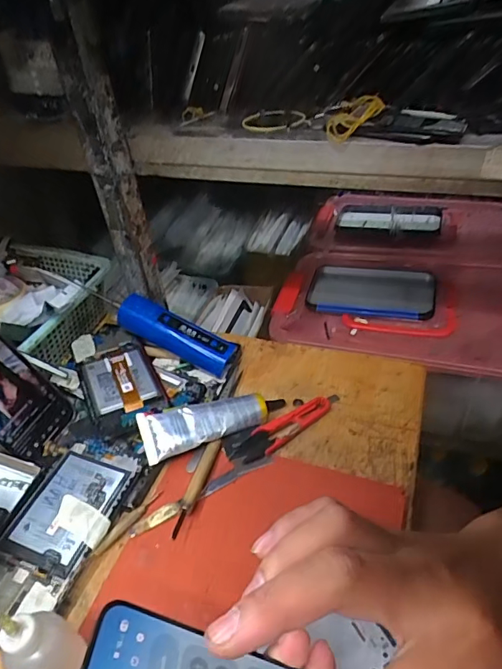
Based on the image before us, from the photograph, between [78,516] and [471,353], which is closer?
[78,516]

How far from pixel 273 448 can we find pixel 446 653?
25.3 cm

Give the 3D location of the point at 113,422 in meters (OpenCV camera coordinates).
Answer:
(-0.120, 0.077, 0.411)

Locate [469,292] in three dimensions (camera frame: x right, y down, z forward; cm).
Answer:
(27.2, -5.2, 58.4)

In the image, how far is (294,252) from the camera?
2.500ft

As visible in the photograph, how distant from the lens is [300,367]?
498 mm

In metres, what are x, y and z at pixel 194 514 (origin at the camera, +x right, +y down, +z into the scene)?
(-0.046, 0.146, 0.380)

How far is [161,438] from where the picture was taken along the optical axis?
0.41m

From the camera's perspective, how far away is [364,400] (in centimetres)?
45.8

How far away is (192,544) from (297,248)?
51.1 centimetres

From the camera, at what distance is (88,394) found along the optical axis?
1.481 feet

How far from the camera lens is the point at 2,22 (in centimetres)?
40.7

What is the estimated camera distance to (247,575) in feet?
1.13

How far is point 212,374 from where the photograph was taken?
0.50 meters

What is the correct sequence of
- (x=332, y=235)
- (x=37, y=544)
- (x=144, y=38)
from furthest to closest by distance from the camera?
1. (x=332, y=235)
2. (x=144, y=38)
3. (x=37, y=544)

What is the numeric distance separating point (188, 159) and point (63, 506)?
0.31 m

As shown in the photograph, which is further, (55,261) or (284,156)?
(55,261)

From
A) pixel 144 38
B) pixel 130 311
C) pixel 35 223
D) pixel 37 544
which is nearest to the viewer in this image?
pixel 37 544

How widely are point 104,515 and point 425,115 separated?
40.0 cm

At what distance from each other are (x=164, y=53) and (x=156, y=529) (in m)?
0.41

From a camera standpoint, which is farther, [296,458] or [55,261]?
[55,261]

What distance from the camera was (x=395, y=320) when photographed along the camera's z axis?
1.866ft

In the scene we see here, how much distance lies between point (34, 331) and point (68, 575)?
0.784ft
